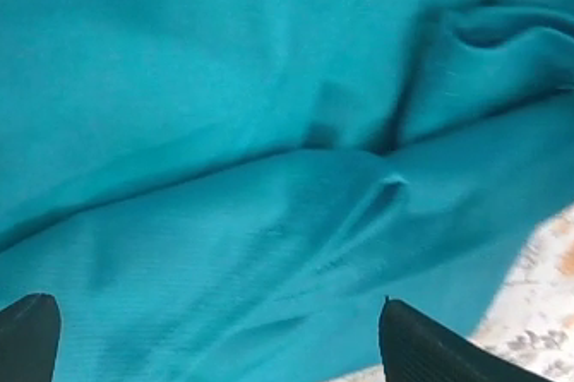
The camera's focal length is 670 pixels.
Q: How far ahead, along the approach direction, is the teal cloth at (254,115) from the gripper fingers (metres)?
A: About 0.069 meters
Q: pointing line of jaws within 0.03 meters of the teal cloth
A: Yes
